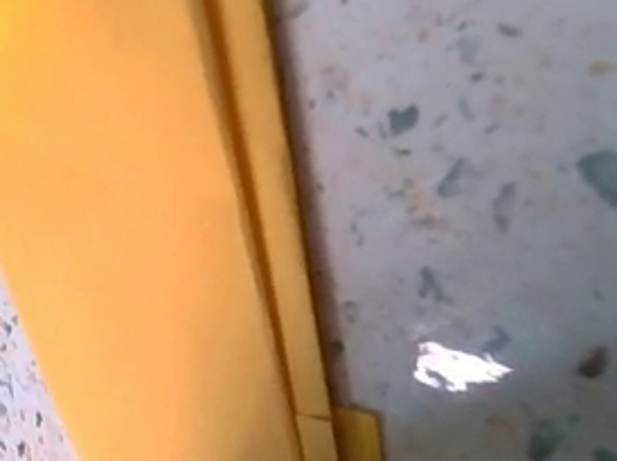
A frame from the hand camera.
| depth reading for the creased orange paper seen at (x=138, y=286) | 8.3 cm |
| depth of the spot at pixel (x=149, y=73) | 7.4 cm |
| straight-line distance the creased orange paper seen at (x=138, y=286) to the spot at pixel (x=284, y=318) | 1.8 cm |
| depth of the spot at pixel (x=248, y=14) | 6.8 cm |
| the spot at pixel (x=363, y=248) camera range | 6.7 cm |
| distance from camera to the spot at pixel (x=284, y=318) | 7.2 cm |
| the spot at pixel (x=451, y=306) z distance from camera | 6.3 cm |
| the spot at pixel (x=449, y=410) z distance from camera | 6.5 cm |
